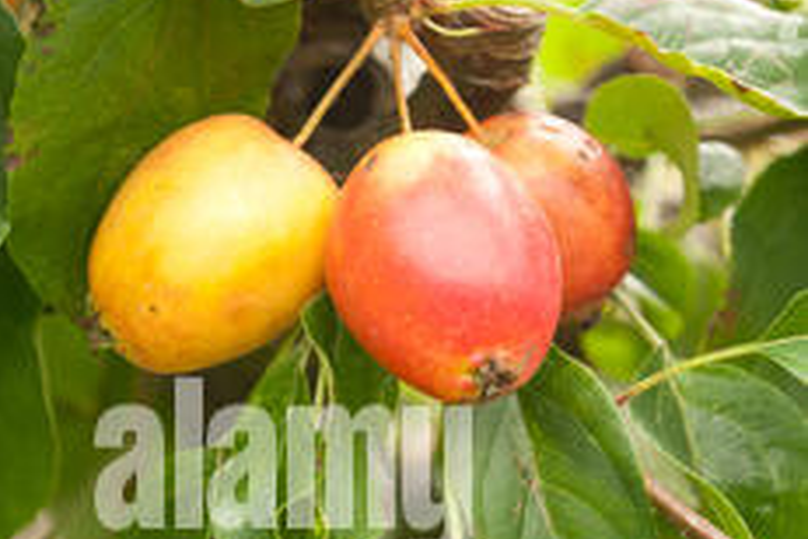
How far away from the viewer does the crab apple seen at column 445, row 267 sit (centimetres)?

40.1 centimetres

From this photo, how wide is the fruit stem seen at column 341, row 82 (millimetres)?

2 millimetres

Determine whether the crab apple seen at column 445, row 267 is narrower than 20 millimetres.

no

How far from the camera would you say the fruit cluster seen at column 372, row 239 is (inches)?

15.8 inches

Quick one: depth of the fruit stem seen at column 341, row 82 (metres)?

0.425 metres

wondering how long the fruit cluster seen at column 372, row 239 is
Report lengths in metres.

0.074 metres

